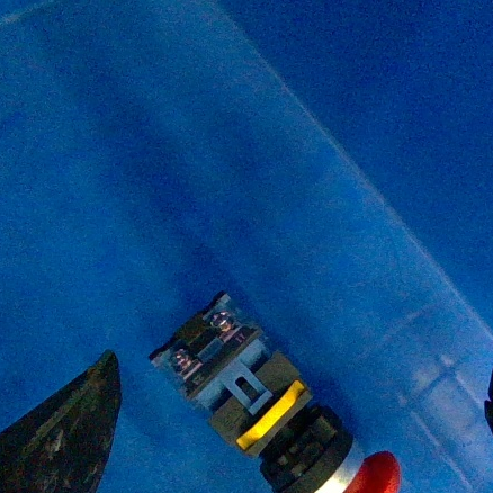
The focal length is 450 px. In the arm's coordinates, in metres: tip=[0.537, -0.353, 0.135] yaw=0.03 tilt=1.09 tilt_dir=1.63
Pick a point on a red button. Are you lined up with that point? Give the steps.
Red button: pixel (278, 432)
Going straight down, the gripper lands at: (298, 430)
Offset right in the image ≈ -0.006 m
Offset up in the image ≈ -0.001 m
Image right, in the arm's axes = (cos(yaw), sin(yaw)) = (cos(0.03), sin(0.03)) = (1.000, 0.030)
Image up, in the arm's axes = (-sin(yaw), cos(yaw)) = (-0.030, 1.000)
Move = offset right × image right + offset up × image up = -0.006 × (1.000, 0.030) + (-0.001) × (-0.030, 1.000) = (-0.006, -0.001) m
New position = tip + move = (0.537, -0.353) + (-0.006, -0.001) = (0.531, -0.354) m
Length of the move = √((-0.006)² + (-0.001)²) = 0.006 m
Lined up (within 0.02 m)? 0.006 < 0.02, so yes
